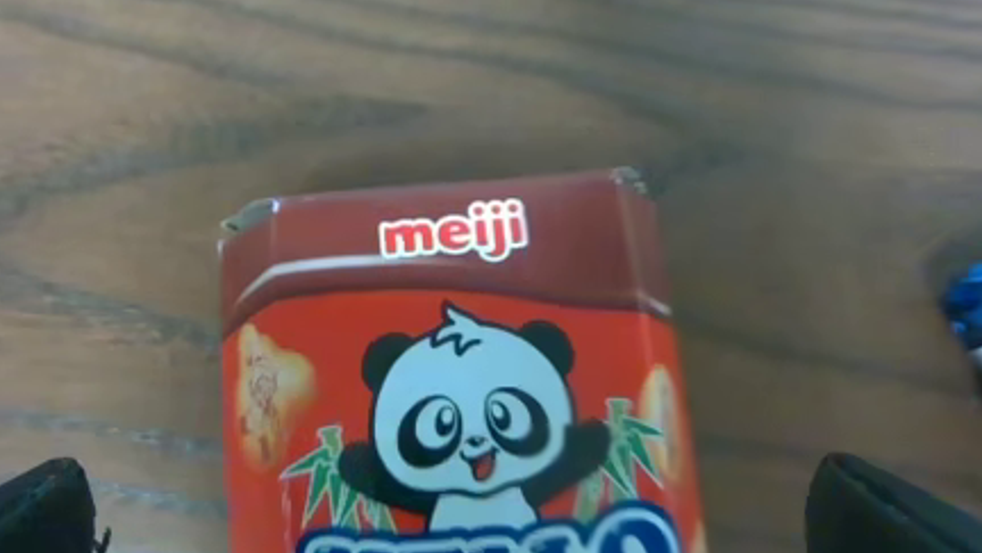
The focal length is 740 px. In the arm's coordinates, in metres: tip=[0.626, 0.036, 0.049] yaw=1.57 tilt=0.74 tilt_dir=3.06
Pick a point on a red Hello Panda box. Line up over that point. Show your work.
Red Hello Panda box: pixel (458, 435)
Where the gripper would land: (431, 514)
Error right in the picture ≈ 0.004 m
Error up in the picture ≈ 0.011 m
Picture right, in the arm's axes = (cos(yaw), sin(yaw)) = (cos(1.57), sin(1.57)) = (0.001, 1.000)
Picture up, in the arm's axes = (-sin(yaw), cos(yaw)) = (-1.000, 0.001)
Move = error right · picture right + error up · picture up = 0.004 · (0.001, 1.000) + 0.011 · (-1.000, 0.001) = (-0.011, 0.004) m
Goal = tip + move = (0.626, 0.036) + (-0.011, 0.004) = (0.615, 0.040) m
Length of the move = √((-0.011)² + 0.004²) = 0.012 m
Lined up to begin with (within 0.02 m)? 0.012 < 0.02, so yes
